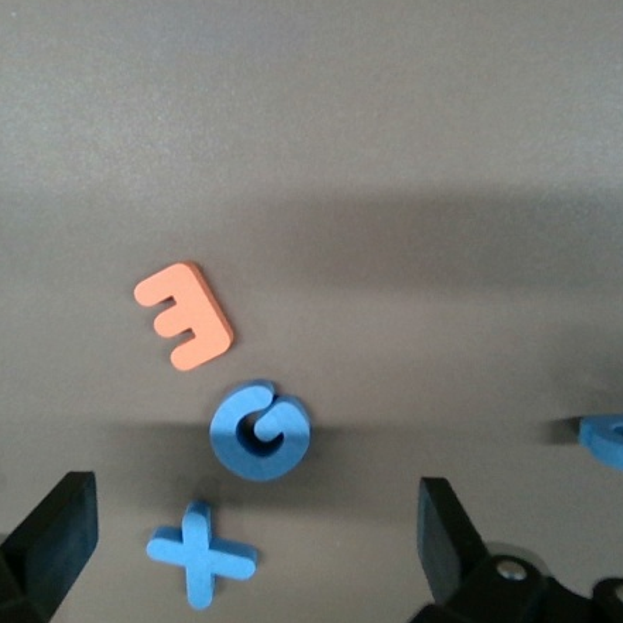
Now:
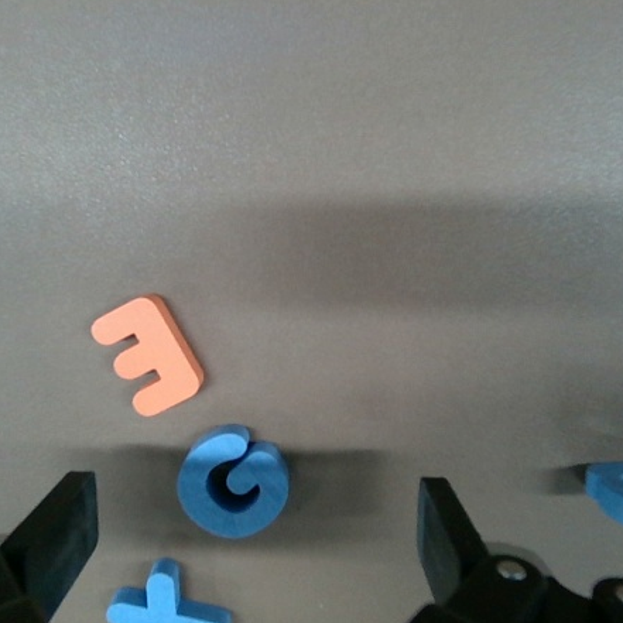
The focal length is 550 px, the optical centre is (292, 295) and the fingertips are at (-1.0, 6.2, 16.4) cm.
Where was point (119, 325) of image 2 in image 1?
[158, 288]
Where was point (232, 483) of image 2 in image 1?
[259, 432]
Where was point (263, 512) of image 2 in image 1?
[287, 457]
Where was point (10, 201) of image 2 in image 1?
[61, 177]
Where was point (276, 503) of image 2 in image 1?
[298, 450]
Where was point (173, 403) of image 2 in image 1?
[206, 359]
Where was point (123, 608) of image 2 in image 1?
[161, 543]
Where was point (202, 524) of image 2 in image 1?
[232, 469]
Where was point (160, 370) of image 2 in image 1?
[195, 329]
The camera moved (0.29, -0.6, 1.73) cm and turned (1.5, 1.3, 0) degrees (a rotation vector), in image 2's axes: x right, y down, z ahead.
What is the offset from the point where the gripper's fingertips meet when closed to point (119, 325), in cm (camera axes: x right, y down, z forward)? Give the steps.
In image 1: (158, 288)
Lens distortion: small
With the camera's turn undone = (158, 288) rotated by (-1.5, -1.3, 0) degrees = (145, 302)
Parallax in x = 145 - 119 = 26 px
Pixels from centre = 145 - 292 = -147 px
Depth = (focal length · move right - pixels from centre · move ahead) / parallax = (550 · 0.29 - (-147) · 1.73) / 26 = (159.5 - (-254.31)) / 26 = 413.81 / 26 = 15.9 cm
Right of the camera = (x - centre x) · depth / focal length = (119 - 292) · 15.9 / 550 = -5.0 cm
Down from the camera = (y - centre y) · depth / focal length = (325 - 295) · 15.9 / 550 = 0.9 cm
From the fingertips = (right, down, depth) - fingertips = (-5.0, 0.9, 15.9) - (-1.0, 6.2, 16.4) = (-4.0, -5.3, -0.5) cm
Would closing now pinch that exact spot? no
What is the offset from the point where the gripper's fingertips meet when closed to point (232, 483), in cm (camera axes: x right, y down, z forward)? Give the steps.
In image 1: (259, 432)
Lens distortion: small
With the camera's turn undone = (259, 432) rotated by (-1.5, -1.3, 0) degrees = (246, 448)
Parallax in y = 448 - 483 = -35 px
Pixels from centre = 448 - 295 = 153 px
Depth = (focal length · move down - pixels from centre · move ahead) / parallax = (550 · (-0.6) - 153 · 1.73) / (-35) = (-330 - 264.69) / (-35) = -594.69 / (-35) = 17.0 cm
Right of the camera = (x - centre x) · depth / focal length = (232 - 292) · 17.0 / 550 = -1.9 cm
Down from the camera = (y - centre y) · depth / focal length = (483 - 295) · 17.0 / 550 = 5.8 cm
From the fingertips = (right, down, depth) - fingertips = (-1.9, 5.8, 17.0) - (-1.0, 6.2, 16.4) = (-0.9, -0.4, 0.6) cm
Would closing now pinch that exact spot? maybe
